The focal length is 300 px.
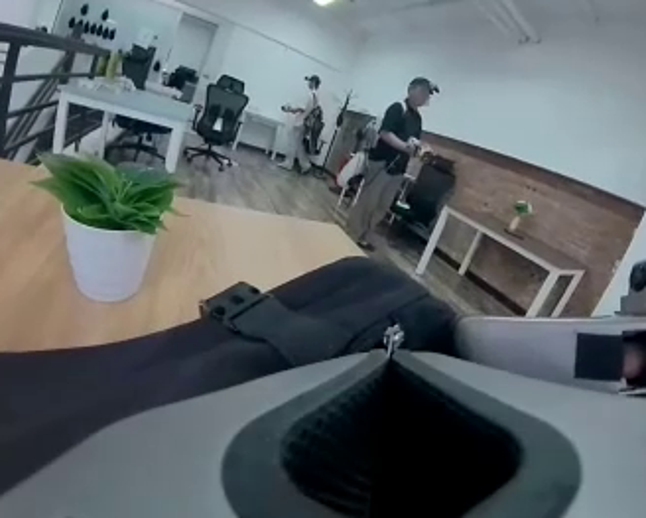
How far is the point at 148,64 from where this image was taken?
254.2cm

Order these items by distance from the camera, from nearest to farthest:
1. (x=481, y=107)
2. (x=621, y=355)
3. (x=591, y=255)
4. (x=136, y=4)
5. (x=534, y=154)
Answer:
(x=621, y=355) < (x=591, y=255) < (x=534, y=154) < (x=481, y=107) < (x=136, y=4)

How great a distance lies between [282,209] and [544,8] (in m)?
3.653

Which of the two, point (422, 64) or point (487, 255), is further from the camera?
point (422, 64)

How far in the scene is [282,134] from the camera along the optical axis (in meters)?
5.366

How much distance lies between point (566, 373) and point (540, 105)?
3.280 metres

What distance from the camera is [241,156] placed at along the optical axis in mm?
4668

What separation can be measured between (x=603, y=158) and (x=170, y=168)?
3.309m

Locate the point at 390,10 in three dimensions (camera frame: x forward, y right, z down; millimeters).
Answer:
(3584, 928, -3902)

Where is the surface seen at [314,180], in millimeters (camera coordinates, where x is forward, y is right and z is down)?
(4911, -173, -1321)

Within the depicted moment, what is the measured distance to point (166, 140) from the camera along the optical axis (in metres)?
3.351

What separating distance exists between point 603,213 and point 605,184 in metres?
0.257

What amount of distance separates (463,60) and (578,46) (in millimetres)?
1480

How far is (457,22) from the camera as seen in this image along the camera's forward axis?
295.0cm

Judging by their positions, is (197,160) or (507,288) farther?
(197,160)

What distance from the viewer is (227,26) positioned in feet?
13.818

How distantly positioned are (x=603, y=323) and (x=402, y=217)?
3.577 meters

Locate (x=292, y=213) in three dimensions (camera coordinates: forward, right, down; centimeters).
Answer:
(313.0, -32.9, -47.1)

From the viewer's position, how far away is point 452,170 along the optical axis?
127.81 inches

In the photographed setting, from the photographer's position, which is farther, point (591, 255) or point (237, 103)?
point (237, 103)

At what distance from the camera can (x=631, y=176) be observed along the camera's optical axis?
4.918 ft

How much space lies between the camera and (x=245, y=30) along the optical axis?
431.2 cm

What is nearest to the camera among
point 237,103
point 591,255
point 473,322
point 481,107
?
point 473,322
